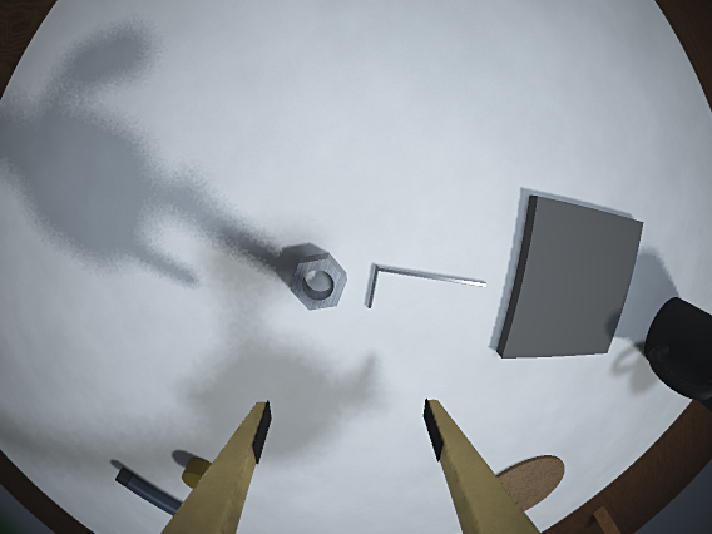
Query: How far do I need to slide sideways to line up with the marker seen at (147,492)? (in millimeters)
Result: 195mm left
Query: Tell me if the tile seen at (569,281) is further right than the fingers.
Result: Yep
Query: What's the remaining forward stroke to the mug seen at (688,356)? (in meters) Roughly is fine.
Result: 0.02m
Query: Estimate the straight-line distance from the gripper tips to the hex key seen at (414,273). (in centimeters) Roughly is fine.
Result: 9cm
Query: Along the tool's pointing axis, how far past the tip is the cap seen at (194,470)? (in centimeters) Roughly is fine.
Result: 6cm
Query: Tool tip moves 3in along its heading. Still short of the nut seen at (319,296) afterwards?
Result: Nope
